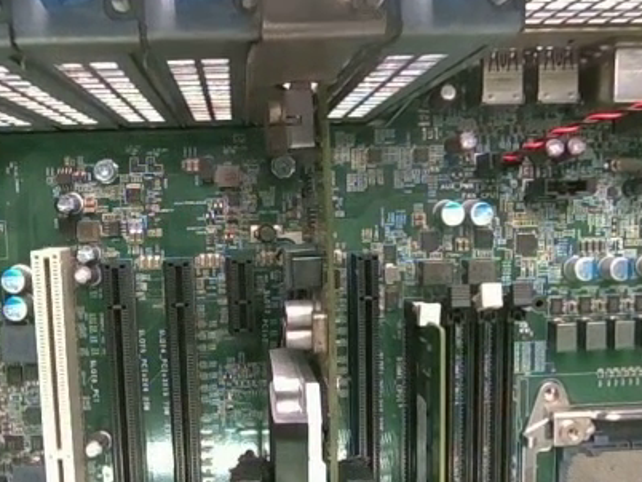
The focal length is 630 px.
From the viewpoint, the surface at (125, 160) is farther than the gpu @ (299, 471) by approximately 76 mm.
The image puts the green motherboard @ (158, 200) at a depth of 209 mm.
In the real scene, the green motherboard @ (158, 200) and the surface at (8, 11) are separated by 115 mm, point to point.
